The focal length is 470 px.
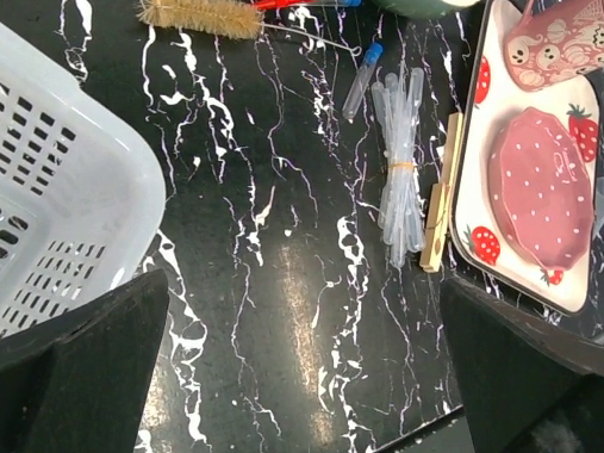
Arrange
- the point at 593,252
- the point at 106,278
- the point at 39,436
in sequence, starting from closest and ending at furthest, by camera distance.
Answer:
1. the point at 39,436
2. the point at 106,278
3. the point at 593,252

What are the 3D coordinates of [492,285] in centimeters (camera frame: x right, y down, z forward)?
(21.0, 6.5, 50.7)

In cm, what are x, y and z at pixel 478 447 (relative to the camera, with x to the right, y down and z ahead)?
(4.5, 5.6, 11.7)

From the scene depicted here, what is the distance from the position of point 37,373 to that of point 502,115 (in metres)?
0.570

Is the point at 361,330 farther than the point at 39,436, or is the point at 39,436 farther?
the point at 361,330

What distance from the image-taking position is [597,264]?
2.083ft

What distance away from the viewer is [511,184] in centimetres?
52.3

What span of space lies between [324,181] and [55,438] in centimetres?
33.2

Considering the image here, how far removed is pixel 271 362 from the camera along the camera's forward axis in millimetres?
353

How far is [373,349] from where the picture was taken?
407 millimetres

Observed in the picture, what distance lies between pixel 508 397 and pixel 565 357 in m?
0.023

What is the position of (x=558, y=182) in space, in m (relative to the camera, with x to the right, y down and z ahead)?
(0.324, -0.055, 0.577)

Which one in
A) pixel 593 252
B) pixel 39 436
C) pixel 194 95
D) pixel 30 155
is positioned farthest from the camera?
pixel 593 252

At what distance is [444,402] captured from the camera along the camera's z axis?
0.447m

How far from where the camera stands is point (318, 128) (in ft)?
1.326

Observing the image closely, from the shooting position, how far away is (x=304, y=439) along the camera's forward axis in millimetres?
361

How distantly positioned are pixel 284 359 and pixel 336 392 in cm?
5.9

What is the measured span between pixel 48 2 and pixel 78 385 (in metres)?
0.298

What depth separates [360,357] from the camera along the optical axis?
399 millimetres

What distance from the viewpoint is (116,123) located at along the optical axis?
21.0 centimetres

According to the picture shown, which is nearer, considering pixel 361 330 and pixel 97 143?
pixel 97 143

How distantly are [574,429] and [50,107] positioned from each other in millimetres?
217
